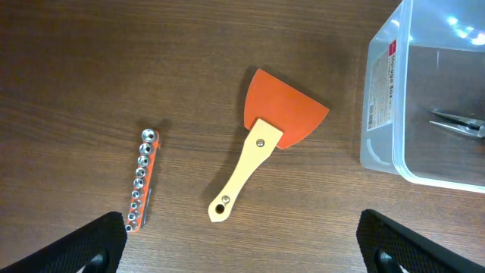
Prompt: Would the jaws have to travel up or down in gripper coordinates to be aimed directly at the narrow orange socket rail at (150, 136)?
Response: Move the gripper down.

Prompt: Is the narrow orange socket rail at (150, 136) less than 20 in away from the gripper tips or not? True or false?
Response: True

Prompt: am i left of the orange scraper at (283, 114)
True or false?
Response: True

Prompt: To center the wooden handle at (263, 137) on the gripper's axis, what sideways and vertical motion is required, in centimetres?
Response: To line the gripper up with the wooden handle at (263, 137) in its own frame, it should move 2.4 cm to the right and 5.4 cm down.

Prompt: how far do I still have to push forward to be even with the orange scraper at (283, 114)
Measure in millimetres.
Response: The orange scraper at (283, 114) is 201 mm ahead.

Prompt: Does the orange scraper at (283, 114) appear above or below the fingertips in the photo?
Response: In the photo, the orange scraper at (283, 114) is above the fingertips.

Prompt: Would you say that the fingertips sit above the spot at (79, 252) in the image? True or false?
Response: True.

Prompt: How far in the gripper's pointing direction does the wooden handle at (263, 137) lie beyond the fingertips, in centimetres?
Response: Estimated 18.5 cm.

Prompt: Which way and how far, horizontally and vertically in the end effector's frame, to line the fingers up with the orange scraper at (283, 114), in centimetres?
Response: You'd move 4.9 cm to the right and 3.2 cm down.

